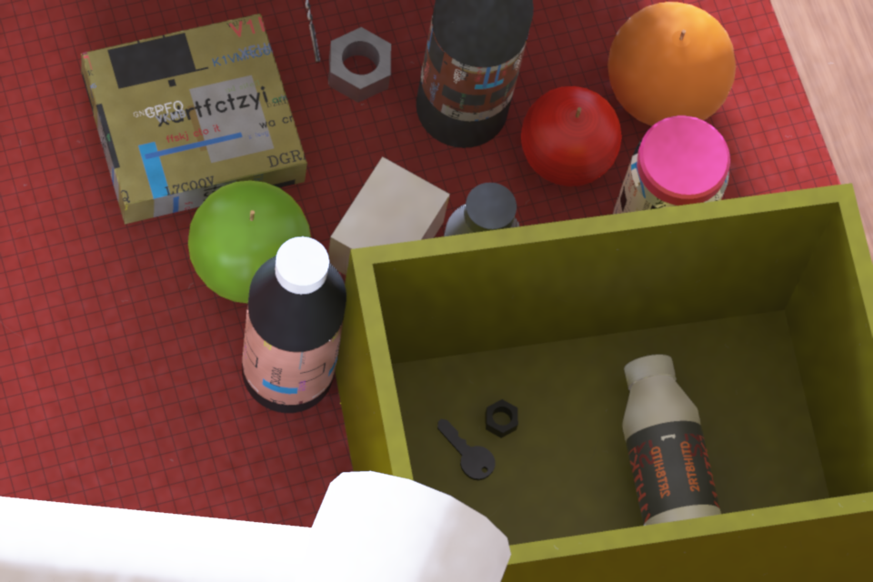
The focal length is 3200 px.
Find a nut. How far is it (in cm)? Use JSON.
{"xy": [367, 49], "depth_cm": 206.8}
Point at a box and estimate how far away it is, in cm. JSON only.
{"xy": [192, 116], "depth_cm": 201.7}
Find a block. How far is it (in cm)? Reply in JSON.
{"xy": [388, 213], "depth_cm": 198.9}
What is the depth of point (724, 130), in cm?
208.1
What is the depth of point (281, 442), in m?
1.970
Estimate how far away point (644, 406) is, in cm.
195.2
